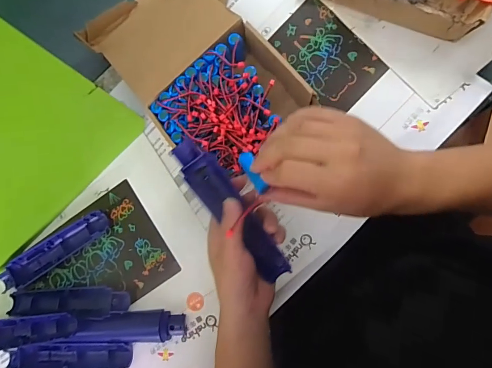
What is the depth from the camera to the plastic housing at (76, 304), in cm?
44.3
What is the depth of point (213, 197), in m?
0.34
